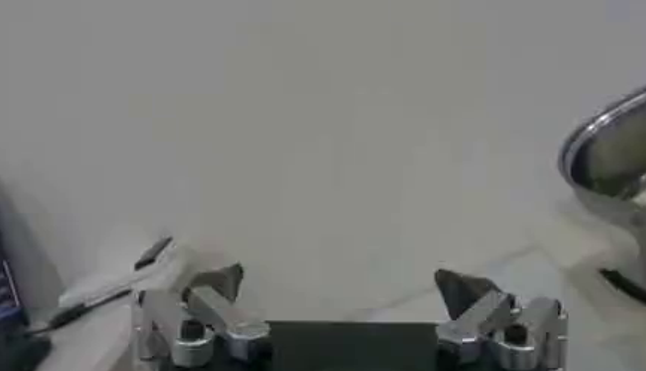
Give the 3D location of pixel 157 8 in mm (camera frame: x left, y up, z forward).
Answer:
(236, 253, 686)

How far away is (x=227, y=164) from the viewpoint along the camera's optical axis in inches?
28.81

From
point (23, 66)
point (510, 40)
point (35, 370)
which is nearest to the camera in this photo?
point (35, 370)

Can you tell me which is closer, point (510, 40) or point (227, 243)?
point (510, 40)

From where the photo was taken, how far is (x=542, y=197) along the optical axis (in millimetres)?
691

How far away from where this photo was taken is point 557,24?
2.019ft

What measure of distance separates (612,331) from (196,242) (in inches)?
23.01

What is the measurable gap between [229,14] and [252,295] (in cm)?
42.0

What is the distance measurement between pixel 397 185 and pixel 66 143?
509 mm

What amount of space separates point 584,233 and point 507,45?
392 millimetres

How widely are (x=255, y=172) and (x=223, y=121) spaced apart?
88mm

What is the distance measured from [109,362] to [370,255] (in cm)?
37.8

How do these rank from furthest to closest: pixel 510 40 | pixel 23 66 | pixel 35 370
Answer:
pixel 23 66
pixel 510 40
pixel 35 370

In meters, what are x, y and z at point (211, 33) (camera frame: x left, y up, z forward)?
(0.158, 0.216, 0.686)

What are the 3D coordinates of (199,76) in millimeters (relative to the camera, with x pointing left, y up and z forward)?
(179, 158, 704)

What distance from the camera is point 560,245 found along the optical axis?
32.0cm

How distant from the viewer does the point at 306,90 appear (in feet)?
2.266

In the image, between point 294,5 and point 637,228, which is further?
point 294,5

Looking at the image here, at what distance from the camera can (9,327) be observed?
753 mm

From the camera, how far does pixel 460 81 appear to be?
66.0 centimetres

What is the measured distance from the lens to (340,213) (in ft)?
2.392

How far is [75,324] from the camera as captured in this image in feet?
2.136

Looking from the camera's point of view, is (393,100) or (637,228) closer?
(637,228)
